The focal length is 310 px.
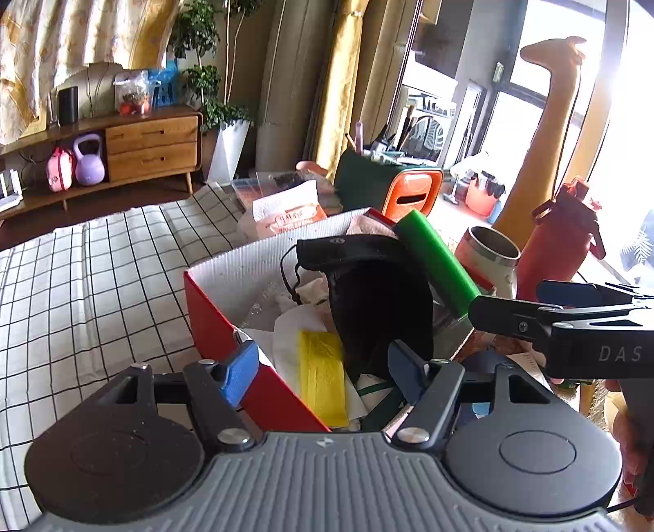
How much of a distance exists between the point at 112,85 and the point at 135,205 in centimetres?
72.2

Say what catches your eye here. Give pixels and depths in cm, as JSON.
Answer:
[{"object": "orange-and-white printed packet", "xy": [286, 213], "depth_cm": 41.0}]

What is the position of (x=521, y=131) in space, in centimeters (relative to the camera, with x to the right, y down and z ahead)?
(173.9, -124.0, 207.6)

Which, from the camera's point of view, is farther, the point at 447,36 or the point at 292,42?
the point at 447,36

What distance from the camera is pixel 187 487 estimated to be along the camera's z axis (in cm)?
4.1

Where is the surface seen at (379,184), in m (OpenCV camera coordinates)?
(0.093, -0.148, 0.497)

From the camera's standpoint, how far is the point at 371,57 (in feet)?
4.21

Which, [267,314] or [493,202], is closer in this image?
[267,314]

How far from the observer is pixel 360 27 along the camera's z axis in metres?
1.17

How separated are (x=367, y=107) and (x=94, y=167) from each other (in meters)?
1.43

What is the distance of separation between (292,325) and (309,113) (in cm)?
154.3

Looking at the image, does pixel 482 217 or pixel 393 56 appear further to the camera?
pixel 482 217

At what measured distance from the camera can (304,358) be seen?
25.8 centimetres

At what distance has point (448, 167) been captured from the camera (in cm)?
238.7

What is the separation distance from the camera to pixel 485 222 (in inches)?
88.03

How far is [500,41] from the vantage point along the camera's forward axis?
1698 mm

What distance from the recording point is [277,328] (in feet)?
0.95

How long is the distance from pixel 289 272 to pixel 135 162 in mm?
1345
